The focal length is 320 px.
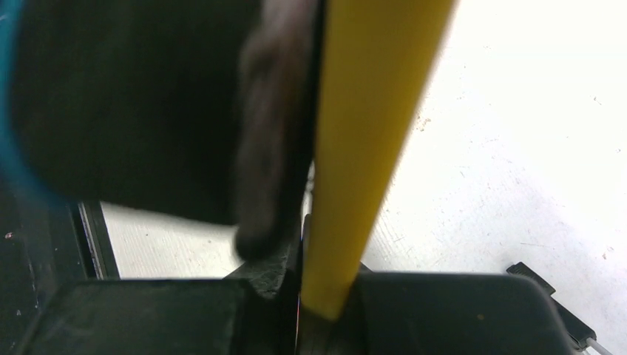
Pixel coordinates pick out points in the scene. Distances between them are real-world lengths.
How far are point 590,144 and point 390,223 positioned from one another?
0.19 m

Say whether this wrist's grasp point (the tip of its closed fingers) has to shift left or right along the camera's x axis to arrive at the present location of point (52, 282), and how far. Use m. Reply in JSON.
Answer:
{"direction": "left", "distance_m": 0.024}

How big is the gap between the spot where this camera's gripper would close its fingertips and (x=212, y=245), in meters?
0.21

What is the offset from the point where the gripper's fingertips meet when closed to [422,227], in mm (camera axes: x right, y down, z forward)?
(105, 28, 143)

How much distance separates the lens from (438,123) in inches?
12.06

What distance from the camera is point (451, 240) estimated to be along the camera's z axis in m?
0.29

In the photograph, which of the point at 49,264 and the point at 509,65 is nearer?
the point at 509,65

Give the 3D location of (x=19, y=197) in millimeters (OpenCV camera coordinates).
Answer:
(-343, 24, 373)

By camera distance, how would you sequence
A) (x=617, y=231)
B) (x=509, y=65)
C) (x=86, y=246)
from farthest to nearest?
(x=86, y=246)
(x=509, y=65)
(x=617, y=231)

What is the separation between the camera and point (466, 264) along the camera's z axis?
11.02 inches

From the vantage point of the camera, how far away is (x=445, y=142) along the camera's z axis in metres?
0.30

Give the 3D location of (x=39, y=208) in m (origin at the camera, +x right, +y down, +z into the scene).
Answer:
(-0.314, 0.037, 0.366)

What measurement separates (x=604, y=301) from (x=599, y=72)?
201mm

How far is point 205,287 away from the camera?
0.03m

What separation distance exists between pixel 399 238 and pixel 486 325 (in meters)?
0.28

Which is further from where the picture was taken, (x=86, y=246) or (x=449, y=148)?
(x=86, y=246)

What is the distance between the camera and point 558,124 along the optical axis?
0.29 m

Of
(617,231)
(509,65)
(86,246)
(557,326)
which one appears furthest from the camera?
(86,246)

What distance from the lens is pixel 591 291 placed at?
26.0 centimetres

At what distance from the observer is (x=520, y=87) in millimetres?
299

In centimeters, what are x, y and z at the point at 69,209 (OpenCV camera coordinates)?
(-27.5, 3.7, 36.1)

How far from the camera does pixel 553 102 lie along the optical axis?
0.957 feet

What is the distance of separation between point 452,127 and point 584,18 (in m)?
0.16

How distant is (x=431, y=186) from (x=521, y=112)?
0.11 meters

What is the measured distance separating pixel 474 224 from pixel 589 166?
0.364 feet

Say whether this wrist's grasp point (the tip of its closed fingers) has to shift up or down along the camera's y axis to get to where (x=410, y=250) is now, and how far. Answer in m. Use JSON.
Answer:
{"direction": "down", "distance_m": 0.048}

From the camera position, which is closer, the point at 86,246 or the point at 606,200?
the point at 606,200
